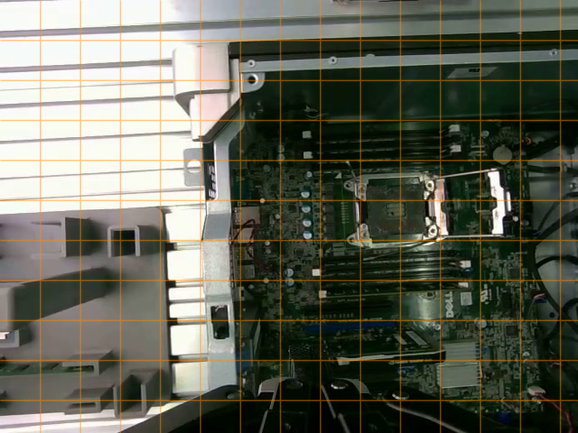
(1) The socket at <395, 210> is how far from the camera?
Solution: Looks like 36.3 cm.
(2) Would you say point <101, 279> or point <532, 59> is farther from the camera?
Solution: The more distant is point <101, 279>.
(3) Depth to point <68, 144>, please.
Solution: Point <68, 144> sits about 38.2 cm away.
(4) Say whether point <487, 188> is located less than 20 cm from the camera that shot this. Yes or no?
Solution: no
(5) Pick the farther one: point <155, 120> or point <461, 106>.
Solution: It's point <155, 120>.
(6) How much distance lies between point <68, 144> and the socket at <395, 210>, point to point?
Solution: 35.2 cm or so.
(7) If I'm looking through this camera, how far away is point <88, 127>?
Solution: Looks like 38.2 cm.
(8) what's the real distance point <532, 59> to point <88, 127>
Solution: Roughly 40.1 cm in a straight line.
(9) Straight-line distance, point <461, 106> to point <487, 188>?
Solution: The distance is about 9.3 cm.
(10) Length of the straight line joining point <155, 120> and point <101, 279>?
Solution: That's roughly 17.6 cm.
